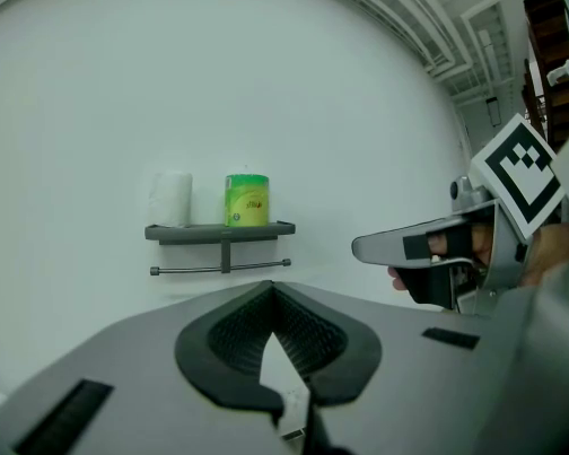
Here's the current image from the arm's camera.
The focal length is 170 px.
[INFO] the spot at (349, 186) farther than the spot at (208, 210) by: 0.167 meters
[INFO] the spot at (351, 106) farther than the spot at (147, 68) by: 0.283 meters
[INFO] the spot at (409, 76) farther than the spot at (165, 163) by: 0.480 meters
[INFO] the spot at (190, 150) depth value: 0.330 meters
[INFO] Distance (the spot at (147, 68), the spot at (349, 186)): 0.696 meters
